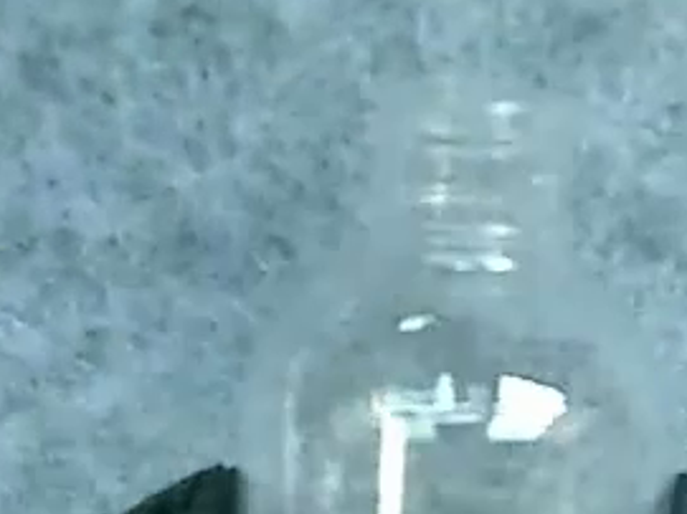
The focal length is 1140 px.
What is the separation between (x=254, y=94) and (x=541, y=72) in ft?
0.10

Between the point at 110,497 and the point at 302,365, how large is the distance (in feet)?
0.09

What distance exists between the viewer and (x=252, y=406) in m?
0.13

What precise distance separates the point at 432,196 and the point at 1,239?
4.6 centimetres

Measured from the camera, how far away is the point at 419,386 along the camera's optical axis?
122mm

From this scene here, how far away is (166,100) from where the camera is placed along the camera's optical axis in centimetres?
11.9

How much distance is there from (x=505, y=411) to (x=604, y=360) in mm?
13

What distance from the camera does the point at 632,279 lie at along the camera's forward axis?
0.413 feet

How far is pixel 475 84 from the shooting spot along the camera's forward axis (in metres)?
0.12

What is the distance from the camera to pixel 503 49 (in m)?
0.12

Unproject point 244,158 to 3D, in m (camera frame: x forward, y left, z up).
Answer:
(0.121, 0.010, 0.010)

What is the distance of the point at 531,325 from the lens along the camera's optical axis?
0.12 m

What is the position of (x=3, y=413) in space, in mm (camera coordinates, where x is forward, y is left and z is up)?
(128, 38, -18)

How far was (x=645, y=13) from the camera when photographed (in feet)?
0.39

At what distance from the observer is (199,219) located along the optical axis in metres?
0.12

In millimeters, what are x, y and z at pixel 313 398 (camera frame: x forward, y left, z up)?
(123, 3, -15)

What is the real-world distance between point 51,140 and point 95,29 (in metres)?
0.01
